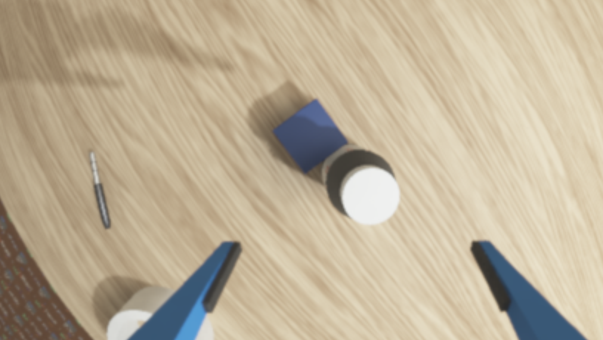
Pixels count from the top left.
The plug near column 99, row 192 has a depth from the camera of 276 mm.
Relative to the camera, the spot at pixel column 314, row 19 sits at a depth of 260 mm.
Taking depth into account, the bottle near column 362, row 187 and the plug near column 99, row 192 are 243 mm apart.
